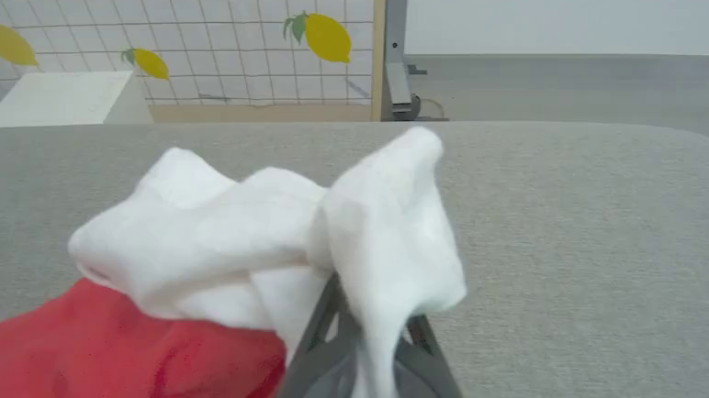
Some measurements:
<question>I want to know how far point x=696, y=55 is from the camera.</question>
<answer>About 100.9 cm.</answer>
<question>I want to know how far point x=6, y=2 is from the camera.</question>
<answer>About 76.9 cm.</answer>
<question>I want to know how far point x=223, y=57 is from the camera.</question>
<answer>About 84.6 cm.</answer>
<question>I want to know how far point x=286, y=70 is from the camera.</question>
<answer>About 86.4 cm.</answer>
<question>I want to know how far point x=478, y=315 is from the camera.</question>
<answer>About 25.1 cm.</answer>
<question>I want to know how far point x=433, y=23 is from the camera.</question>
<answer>About 96.8 cm.</answer>
